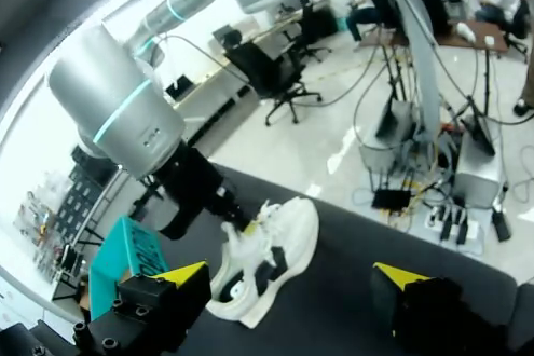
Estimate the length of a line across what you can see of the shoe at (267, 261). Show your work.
True size ≈ 15.6 cm
Endpoints: (222, 252), (305, 269)
Size in the image = √((305 - 222)² + (269 - 252)²) = 85 px
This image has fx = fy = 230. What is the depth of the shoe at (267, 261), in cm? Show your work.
Depth = focal length × true size / size in the image = 230 × 15.6 / 85 = 42.2 cm
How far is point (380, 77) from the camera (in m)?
2.155
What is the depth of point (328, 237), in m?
0.434
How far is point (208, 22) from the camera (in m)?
2.718
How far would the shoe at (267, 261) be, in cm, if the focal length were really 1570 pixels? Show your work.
Depth = focal length × true size / size in the image = 1570 × 15.6 / 85 = 288.1 cm
